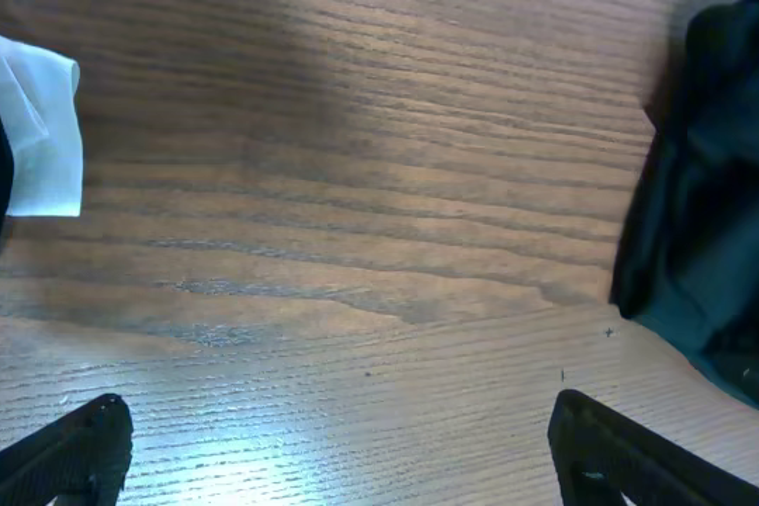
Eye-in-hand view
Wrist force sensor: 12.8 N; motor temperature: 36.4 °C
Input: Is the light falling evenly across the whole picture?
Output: No, there is a bright glare near the bottom while other areas are in shadow.
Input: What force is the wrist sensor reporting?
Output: The wrist force sensor is reporting 12.8 N.
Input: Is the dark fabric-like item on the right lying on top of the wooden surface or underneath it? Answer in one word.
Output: On
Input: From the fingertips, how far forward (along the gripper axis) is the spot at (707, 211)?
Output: 6.2 inches.
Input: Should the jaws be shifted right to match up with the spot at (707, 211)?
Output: Yes.
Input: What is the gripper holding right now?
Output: Nothing, it's empty
